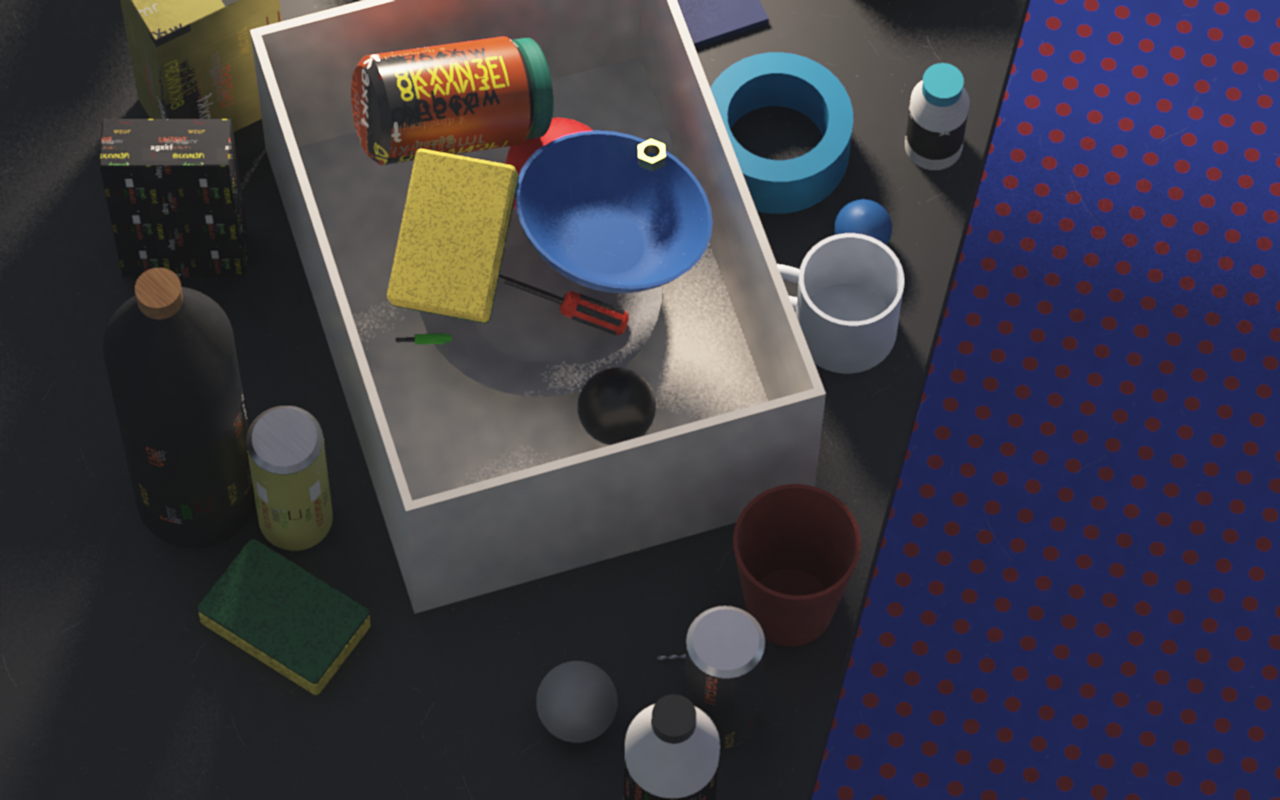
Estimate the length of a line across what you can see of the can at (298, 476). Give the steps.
Actual size ≈ 5.1 cm
Opposite edges: (253, 484), (326, 472)
Apparent size = √((326 − 253)² + (484 − 472)²) = 74 px
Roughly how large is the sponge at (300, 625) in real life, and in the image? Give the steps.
Actual size ≈ 10.8 cm
Opposite edges: (221, 576), (347, 655)
Apparent size = √((347 − 221)² + (655 − 576)²) = 149 px
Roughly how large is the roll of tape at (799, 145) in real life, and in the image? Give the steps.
Actual size ≈ 12.0 cm
Opposite edges: (764, 53), (820, 200)
Apparent size = √((820 − 764)² + (200 − 53)²) = 157 px
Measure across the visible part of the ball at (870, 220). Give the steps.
Actual size ≈ 4.0 cm
Opposite edges: (838, 214), (891, 225)
Apparent size = √((891 − 838)² + (225 − 214)²) = 54 px
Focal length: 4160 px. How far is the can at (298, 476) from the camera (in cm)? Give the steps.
Depth = focal length × actual size ÷ apparent size = 4160 × 5.1 ÷ 74 = 286.7 cm
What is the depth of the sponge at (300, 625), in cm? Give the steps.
Depth = focal length × actual size ÷ apparent size = 4160 × 10.8 ÷ 149 = 301.5 cm
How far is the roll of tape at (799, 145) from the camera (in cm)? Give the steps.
Depth = focal length × actual size ÷ apparent size = 4160 × 12.0 ÷ 157 = 318.0 cm
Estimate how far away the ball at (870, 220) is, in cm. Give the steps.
Depth = focal length × actual size ÷ apparent size = 4160 × 4.0 ÷ 54 = 308.1 cm
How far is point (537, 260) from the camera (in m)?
3.088
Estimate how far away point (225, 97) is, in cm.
309.4
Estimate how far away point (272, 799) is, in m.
2.899
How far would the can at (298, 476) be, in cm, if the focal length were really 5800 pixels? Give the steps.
Depth = focal length × actual size ÷ apparent size = 5800 × 5.1 ÷ 74 = 399.7 cm
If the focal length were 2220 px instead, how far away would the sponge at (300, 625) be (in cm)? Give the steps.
Depth = focal length × actual size ÷ apparent size = 2220 × 10.8 ÷ 149 = 160.9 cm
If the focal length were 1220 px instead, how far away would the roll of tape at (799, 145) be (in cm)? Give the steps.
Depth = focal length × actual size ÷ apparent size = 1220 × 12.0 ÷ 157 = 93.2 cm
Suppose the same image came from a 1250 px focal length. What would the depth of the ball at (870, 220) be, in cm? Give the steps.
Depth = focal length × actual size ÷ apparent size = 1250 × 4.0 ÷ 54 = 92.6 cm
